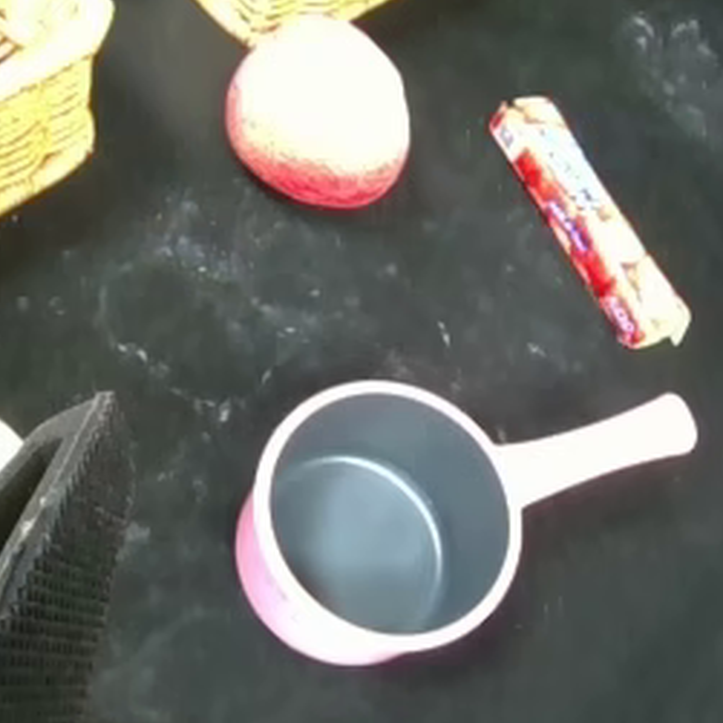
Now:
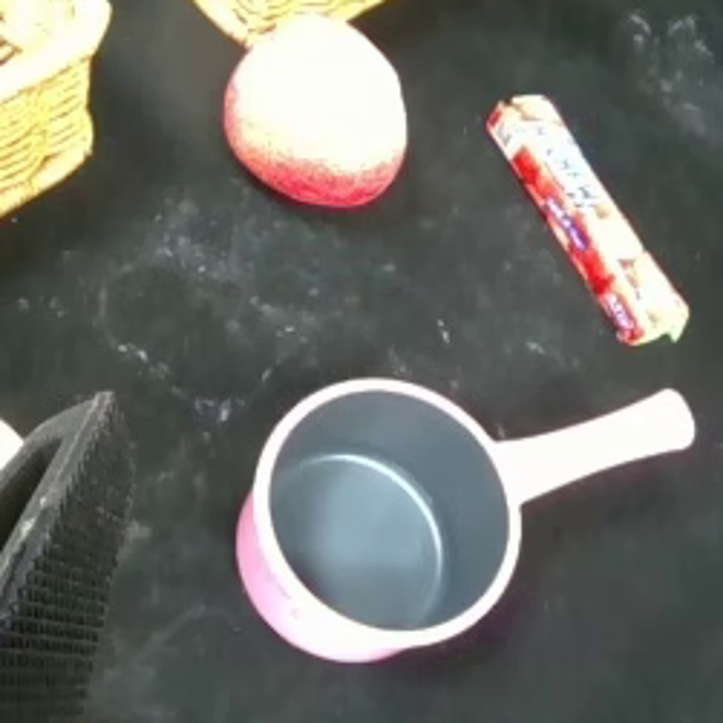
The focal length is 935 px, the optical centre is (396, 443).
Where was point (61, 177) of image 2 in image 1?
[62, 175]
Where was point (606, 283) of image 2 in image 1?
[608, 286]
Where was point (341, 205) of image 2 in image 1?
[343, 206]
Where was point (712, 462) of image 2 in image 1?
[713, 467]
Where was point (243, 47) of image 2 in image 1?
[246, 46]
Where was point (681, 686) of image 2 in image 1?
[680, 691]
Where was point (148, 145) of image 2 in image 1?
[149, 144]
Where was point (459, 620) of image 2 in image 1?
[458, 625]
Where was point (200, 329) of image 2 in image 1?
[200, 330]
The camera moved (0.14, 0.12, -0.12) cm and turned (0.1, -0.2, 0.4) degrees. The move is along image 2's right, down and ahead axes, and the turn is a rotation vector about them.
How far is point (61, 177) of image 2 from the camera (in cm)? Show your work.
In image 1: (62, 175)
Lens distortion: small
Without the rotation = (62, 175) rotated by (-0.1, 0.2, -0.4) degrees = (64, 179)
Shift in x = 64 - 61 = 3 px, too small to triangulate
Depth: about 35.7 cm
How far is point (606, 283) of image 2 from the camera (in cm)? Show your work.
In image 1: (608, 286)
Lens distortion: small
Without the rotation = (608, 286) rotated by (-0.1, 0.2, -0.4) degrees = (610, 286)
Shift in x = 610 - 606 = 4 px, too small to triangulate
Depth: about 41.6 cm
